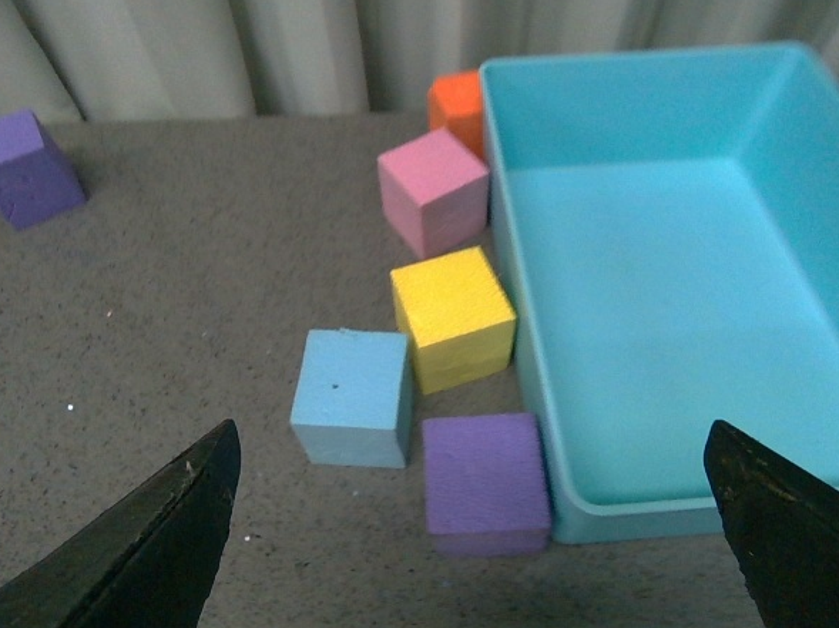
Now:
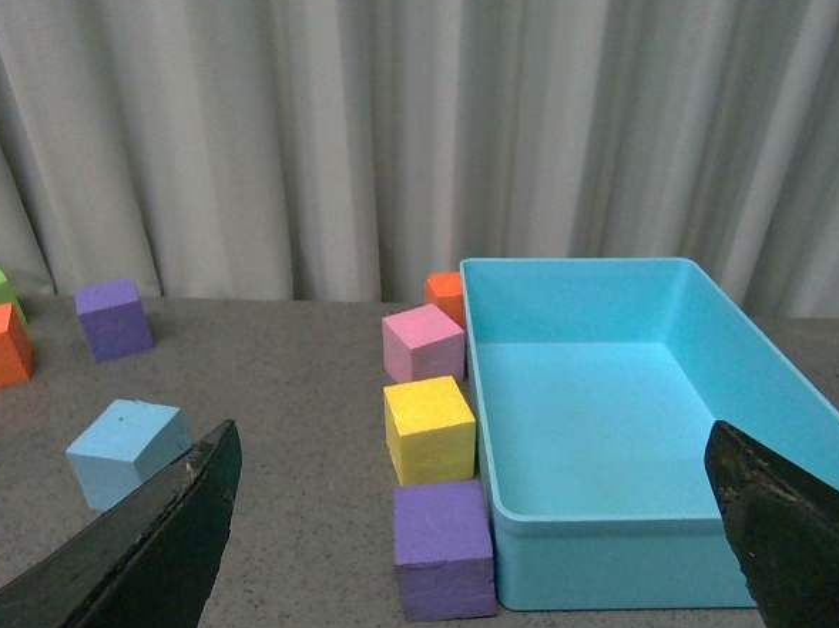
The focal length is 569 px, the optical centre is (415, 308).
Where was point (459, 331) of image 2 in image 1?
[481, 172]
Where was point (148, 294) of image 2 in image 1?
[64, 119]
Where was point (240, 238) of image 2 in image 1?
[167, 37]
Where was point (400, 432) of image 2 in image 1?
[420, 339]
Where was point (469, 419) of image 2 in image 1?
[507, 316]
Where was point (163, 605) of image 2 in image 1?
on the gripper
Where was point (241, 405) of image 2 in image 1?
[210, 281]
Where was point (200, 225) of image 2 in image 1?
[106, 20]
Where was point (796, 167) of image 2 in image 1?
out of view
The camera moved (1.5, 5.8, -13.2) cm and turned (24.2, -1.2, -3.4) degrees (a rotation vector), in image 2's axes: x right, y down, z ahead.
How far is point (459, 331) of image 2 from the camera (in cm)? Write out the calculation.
Match in image 1: (481, 172)
Lens distortion: small
With the camera's turn undone = (481, 172) rotated by (-24.2, 1.2, 3.4) degrees = (493, 420)
Shift in y = 420 - 331 = 89 px
Pixels from centre = 420 - 308 = 112 px
Depth = (focal length · move down - pixels from centre · move ahead) / shift = (569 · 5.8 - 112 · (-13.2)) / 89 = (3300.2 - (-1478.4)) / 89 = 4778.6 / 89 = 53.7 cm
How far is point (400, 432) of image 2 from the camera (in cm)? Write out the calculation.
Match in image 1: (420, 339)
Lens distortion: small
With the camera's turn undone = (420, 339) rotated by (-24.2, 1.2, 3.4) degrees = (424, 603)
Shift in y = 603 - 432 = 171 px
Pixels from centre = 603 - 308 = 295 px
Depth = (focal length · move down - pixels from centre · move ahead) / shift = (569 · 5.8 - 295 · (-13.2)) / 171 = (3300.2 - (-3894)) / 171 = 7194.2 / 171 = 42.1 cm
